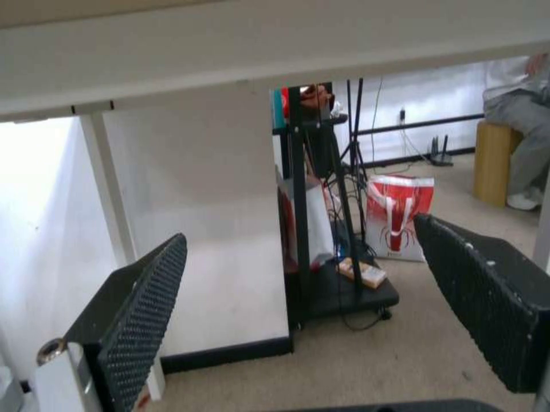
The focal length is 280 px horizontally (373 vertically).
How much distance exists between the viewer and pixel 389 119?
9.315 feet

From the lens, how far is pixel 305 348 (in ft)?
3.157

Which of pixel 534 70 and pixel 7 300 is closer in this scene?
pixel 7 300

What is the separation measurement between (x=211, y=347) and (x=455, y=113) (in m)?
3.020

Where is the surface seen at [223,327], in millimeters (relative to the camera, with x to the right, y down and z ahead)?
(-174, 290, 922)

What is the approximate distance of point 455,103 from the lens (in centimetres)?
282.8

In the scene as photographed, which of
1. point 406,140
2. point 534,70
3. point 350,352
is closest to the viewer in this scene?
point 350,352

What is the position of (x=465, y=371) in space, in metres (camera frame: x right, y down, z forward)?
(0.554, 0.354, 0.811)

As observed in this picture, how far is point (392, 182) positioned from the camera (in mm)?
1336

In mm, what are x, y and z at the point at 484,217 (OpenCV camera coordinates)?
(1250, 31, 1662)

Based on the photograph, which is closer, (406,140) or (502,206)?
(502,206)

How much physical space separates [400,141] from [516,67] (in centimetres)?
129.3

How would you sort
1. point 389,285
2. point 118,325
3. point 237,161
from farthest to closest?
point 389,285 → point 237,161 → point 118,325

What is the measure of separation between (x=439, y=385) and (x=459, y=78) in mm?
2776

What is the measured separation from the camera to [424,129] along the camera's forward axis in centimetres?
284.1

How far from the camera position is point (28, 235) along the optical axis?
0.811 m

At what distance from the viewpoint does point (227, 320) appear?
0.916 metres

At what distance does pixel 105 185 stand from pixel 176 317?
39.1 cm

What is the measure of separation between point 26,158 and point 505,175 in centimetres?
232.9

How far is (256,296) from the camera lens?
2.966ft

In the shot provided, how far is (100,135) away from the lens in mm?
655

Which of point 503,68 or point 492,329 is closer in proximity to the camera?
point 492,329

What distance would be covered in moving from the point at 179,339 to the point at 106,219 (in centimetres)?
39.1
